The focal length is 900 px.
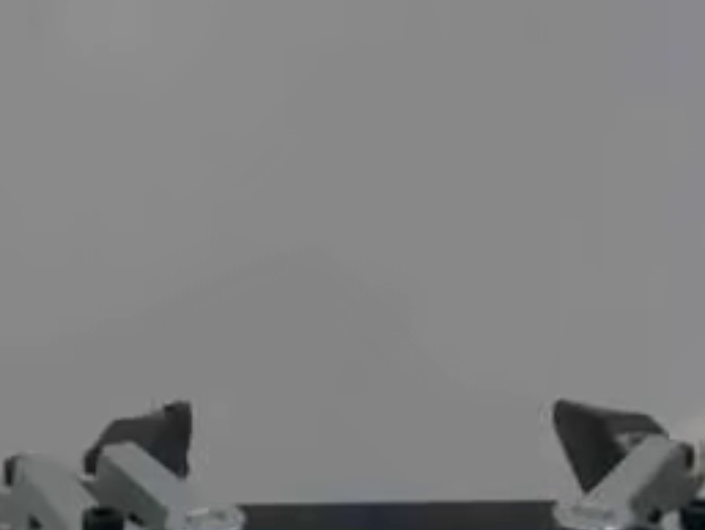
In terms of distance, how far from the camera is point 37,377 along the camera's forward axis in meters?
0.58

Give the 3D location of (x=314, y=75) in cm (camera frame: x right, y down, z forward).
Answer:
(-2.6, -12.4, 58.2)

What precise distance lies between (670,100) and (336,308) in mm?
260

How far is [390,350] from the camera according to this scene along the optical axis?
58.7cm

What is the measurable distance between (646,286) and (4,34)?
452mm

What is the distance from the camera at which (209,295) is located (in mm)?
583

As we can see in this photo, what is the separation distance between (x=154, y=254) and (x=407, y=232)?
164mm

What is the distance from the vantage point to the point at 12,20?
22.68 inches

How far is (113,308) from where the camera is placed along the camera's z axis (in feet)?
1.90

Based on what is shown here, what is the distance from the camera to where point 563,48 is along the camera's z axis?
592 mm

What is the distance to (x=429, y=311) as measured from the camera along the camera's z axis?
588 mm

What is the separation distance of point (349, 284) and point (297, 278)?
0.03 meters

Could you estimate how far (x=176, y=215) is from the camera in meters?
0.58

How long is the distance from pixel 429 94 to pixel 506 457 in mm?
239

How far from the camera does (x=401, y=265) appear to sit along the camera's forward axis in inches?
23.13

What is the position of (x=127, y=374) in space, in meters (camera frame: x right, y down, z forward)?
(-0.145, 0.070, 0.581)

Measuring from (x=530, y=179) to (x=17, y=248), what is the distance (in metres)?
0.34

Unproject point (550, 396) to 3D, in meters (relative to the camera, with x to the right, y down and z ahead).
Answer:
(0.127, 0.084, 0.592)
